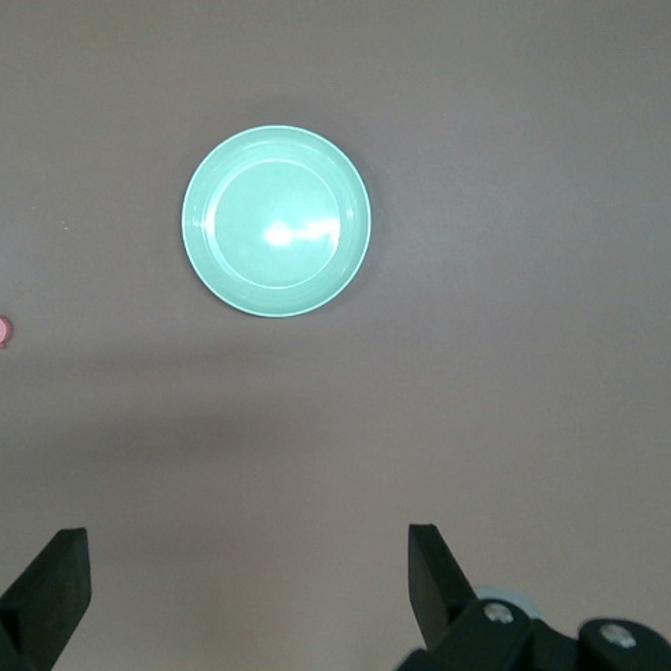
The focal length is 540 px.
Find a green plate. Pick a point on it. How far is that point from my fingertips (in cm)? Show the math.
Where the fingertips would meet: pixel (248, 534), depth ≈ 16.4 cm
Green plate: pixel (276, 213), depth ≈ 58.1 cm
Forward = object depth - fingertip depth = 58.1 - 16.4 = 41.7 cm
Right of the fingertips ≈ 0.2 cm
Down from the fingertips ≈ -19.3 cm
Straight-line distance = √(forward² + right² + down²) = √(41.7² + 0.2² + (-19.3)²) = 46.0 cm
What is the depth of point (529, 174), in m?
0.58
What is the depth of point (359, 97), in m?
0.57
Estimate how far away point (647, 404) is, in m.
0.60
